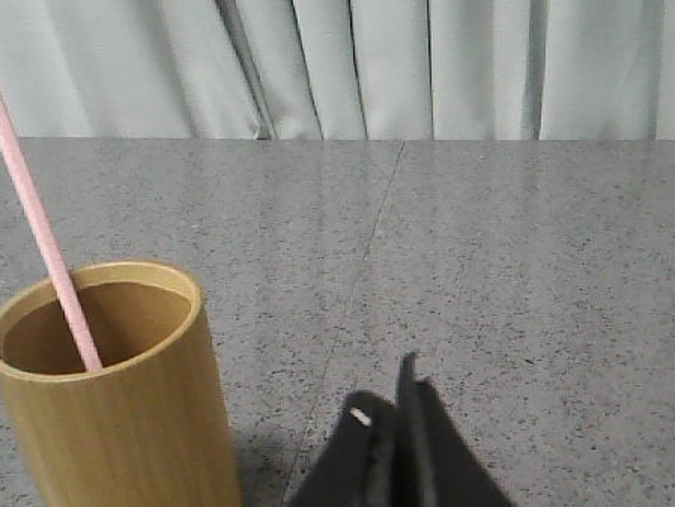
[request] How far left or right should I steer the arm to line up with the bamboo cylinder? Tell me briefly.
[reply] Close to 3.8 inches left.
